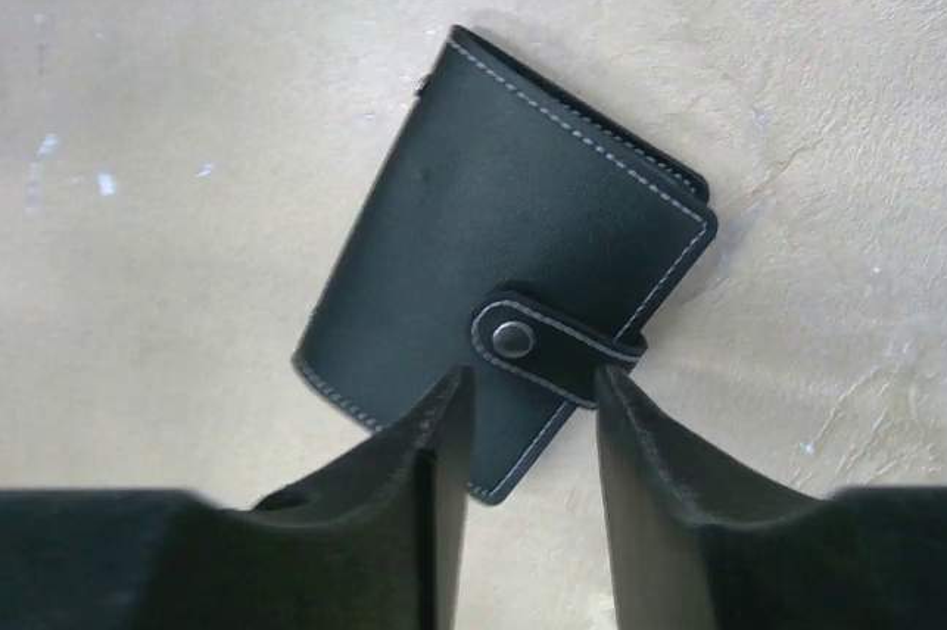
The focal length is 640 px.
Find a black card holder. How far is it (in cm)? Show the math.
Pixel: (535, 228)
Edges: (368, 197), (632, 364)
Apparent size = sqrt((632 - 368)^2 + (364 - 197)^2) = 312 px
Real size: about 8.0 cm
Depth = focal length * real size / apparent size = 640 * 8.0 / 312 = 16.4 cm
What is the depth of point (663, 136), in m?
0.156
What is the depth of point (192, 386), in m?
0.217
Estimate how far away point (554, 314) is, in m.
0.155
